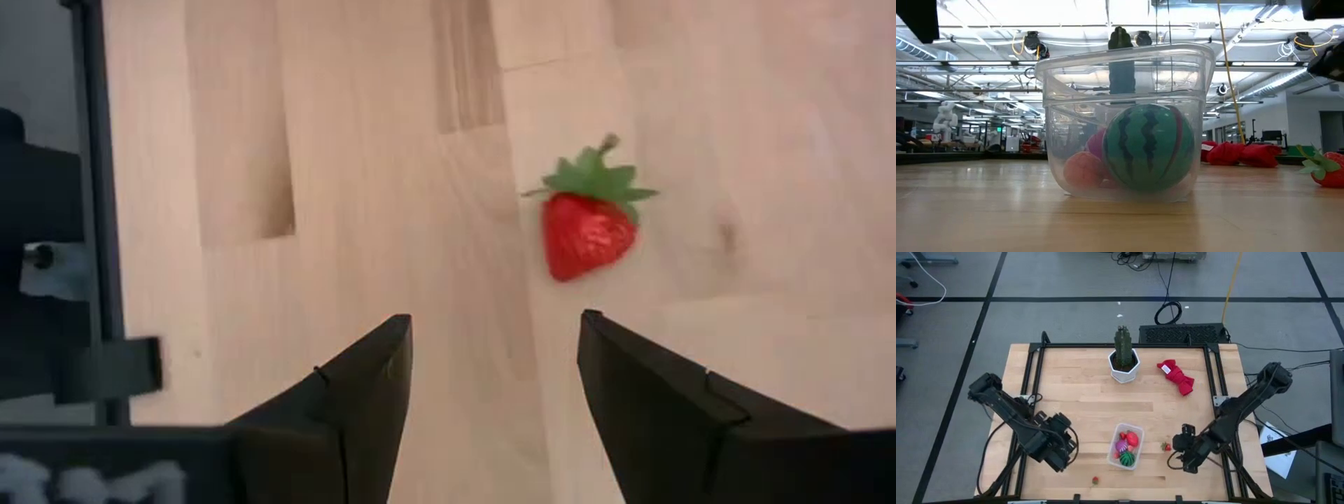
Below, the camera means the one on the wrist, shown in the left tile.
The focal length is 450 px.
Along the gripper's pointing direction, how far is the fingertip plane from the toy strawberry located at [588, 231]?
about 4.2 cm

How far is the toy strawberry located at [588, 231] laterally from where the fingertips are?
right by 3.4 cm

